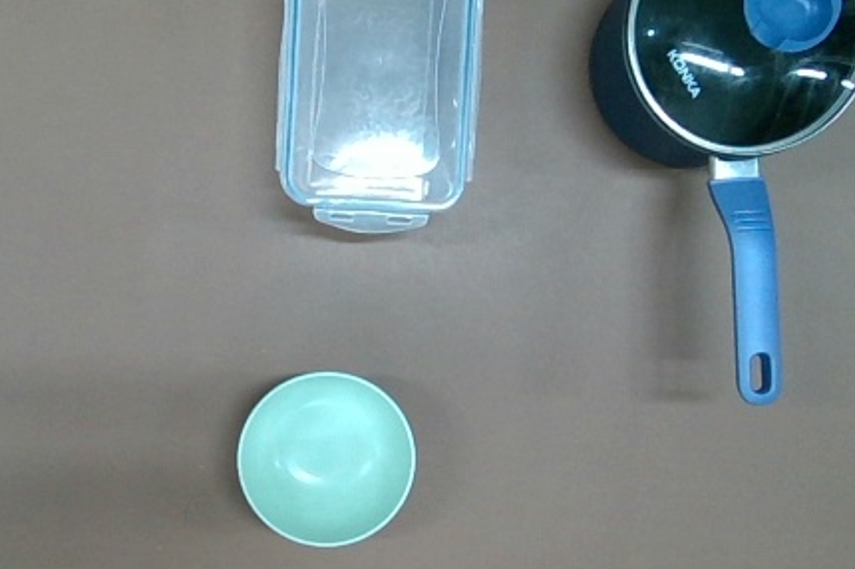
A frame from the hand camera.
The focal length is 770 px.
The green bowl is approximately 5.6 inches in width.
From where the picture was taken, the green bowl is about 24.9 inches away.
